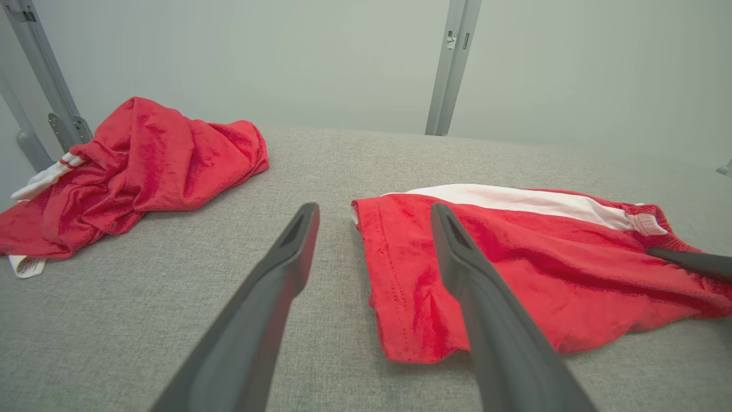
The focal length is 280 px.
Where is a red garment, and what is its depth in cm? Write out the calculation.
Position in the image: (163, 158)
Edges: (103, 121), (140, 218)
Size in pixels = √((140 − 103)² + (218 − 121)²) = 104 px
True size ≈ 8.6 cm
Distance = focal length × true size / size in pixels = 280 × 8.6 / 104 = 23.2 cm
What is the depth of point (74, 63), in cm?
57.7
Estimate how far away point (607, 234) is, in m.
0.24
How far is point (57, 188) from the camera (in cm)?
20.4
